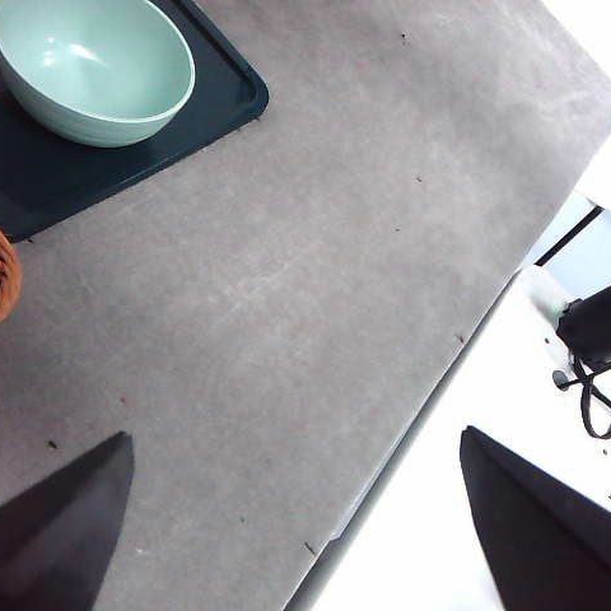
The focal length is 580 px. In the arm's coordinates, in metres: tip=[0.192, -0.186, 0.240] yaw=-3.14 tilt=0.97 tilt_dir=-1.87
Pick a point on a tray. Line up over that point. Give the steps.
Tray: at (29, 177)
Spot straight below the gripper: (128, 573)
Gap right in the picture ≈ -0.096 m
Gap up in the picture ≈ 0.217 m
Picture right, in the arm's axes = (cos(yaw), sin(yaw)) = (cos(-3.14), sin(-3.14)) = (-1.000, -0.002)
Picture up, in the arm's axes = (-sin(yaw), cos(yaw)) = (0.002, -1.000)
Move = gap right × picture right + gap up × picture up = -0.096 × (-1.000, -0.002) + 0.217 × (0.002, -1.000) = (0.096, -0.217) m
Goal = tip + move = (0.192, -0.186) + (0.096, -0.217) = (0.288, -0.403) m
Distance to move = √(0.096² + (-0.217)²) = 0.237 m
Already lined up (within 0.02 m)? 0.237 ≥ 0.02, so no
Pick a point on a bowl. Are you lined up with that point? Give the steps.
Bowl: at (101, 69)
Spot straight below the gripper: (128, 573)
Gap right in the picture ≈ -0.072 m
Gap up in the picture ≈ 0.322 m
Picture right, in the arm's axes = (cos(yaw), sin(yaw)) = (cos(-3.14), sin(-3.14)) = (-1.000, -0.002)
Picture up, in the arm's axes = (-sin(yaw), cos(yaw)) = (0.002, -1.000)
Move = gap right × picture right + gap up × picture up = -0.072 × (-1.000, -0.002) + 0.322 × (0.002, -1.000) = (0.073, -0.322) m
Goal = tip + move = (0.192, -0.186) + (0.073, -0.322) = (0.265, -0.508) m
Distance to move = √(0.073² + (-0.322)²) = 0.330 m
Lined up (within 0.02 m)? 0.330 ≥ 0.02, so no
